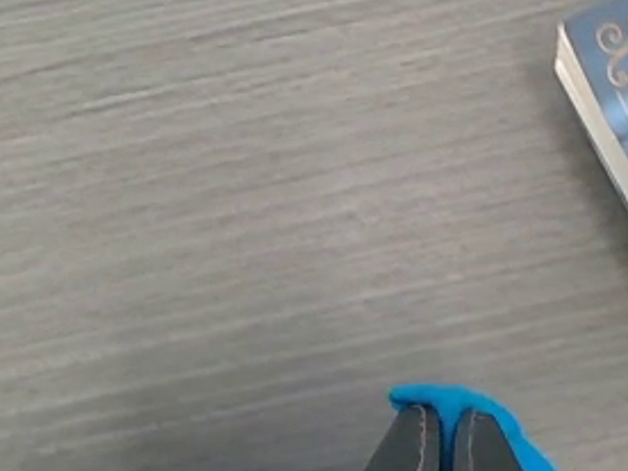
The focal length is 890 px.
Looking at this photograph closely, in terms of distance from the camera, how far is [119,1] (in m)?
0.33

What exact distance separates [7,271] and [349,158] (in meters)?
0.11

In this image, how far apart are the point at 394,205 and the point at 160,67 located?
0.09 m

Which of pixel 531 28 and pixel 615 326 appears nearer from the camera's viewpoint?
pixel 615 326

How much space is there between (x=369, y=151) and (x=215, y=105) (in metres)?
0.05

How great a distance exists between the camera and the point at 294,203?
0.955ft

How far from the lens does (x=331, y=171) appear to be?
292 mm

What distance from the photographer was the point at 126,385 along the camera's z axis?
0.929 ft

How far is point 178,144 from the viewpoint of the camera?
1.002 ft

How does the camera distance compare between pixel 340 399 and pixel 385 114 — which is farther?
pixel 385 114

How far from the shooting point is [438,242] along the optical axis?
278mm

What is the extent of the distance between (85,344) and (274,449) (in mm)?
69

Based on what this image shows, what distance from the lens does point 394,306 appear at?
0.27 m

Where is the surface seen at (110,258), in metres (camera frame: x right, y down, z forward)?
(-0.063, 0.008, 0.297)

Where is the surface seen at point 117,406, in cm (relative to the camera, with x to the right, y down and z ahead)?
(-5.9, 5.3, 28.2)

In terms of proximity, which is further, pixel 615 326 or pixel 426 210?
pixel 426 210

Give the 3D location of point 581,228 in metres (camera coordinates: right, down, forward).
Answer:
(0.083, -0.002, 0.270)

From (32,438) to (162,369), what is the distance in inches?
1.74

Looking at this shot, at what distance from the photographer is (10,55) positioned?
328mm

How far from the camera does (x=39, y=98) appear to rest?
1.051ft

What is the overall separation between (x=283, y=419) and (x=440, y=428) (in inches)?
5.72
